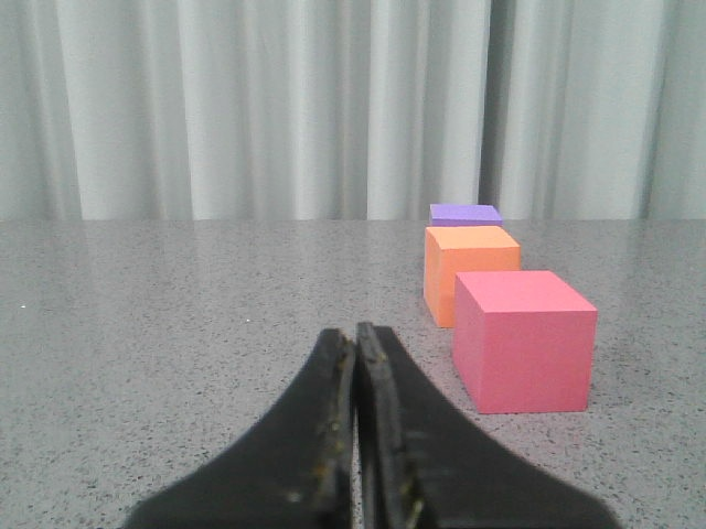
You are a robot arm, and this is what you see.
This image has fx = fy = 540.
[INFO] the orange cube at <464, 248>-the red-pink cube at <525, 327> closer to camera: the red-pink cube
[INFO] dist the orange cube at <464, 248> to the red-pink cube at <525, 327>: 10.9 cm
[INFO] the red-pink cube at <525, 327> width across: 8.1 cm
